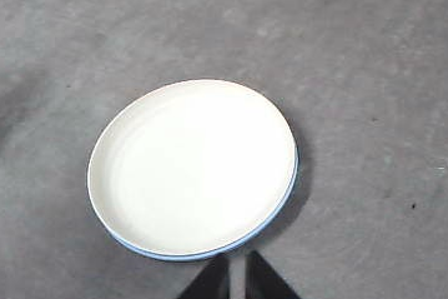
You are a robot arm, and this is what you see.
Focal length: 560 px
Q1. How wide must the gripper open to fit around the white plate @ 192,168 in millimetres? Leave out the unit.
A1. 201

